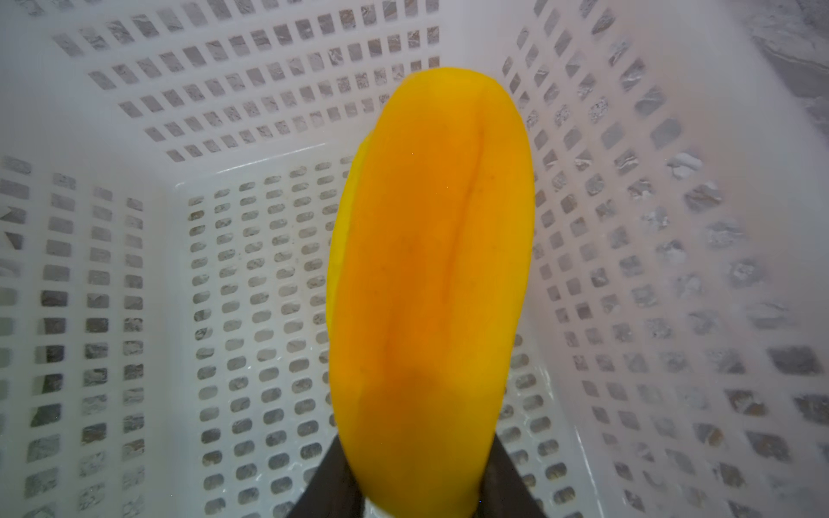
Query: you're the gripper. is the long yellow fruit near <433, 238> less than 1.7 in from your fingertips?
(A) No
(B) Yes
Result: A
